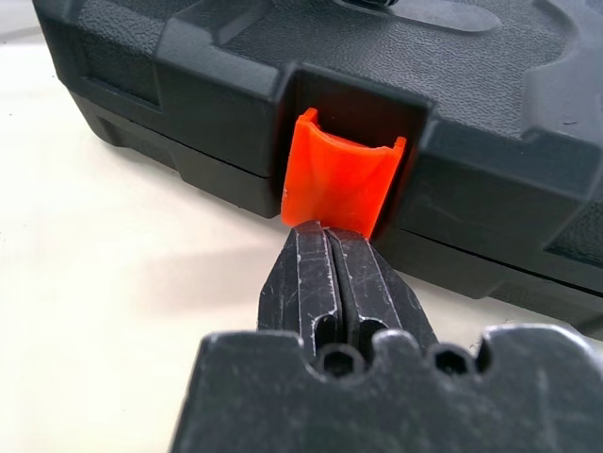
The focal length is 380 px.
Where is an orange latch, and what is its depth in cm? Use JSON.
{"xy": [337, 179], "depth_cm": 9.1}
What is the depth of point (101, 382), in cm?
10.1
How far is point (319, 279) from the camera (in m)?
0.069
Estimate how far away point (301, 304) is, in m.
0.063
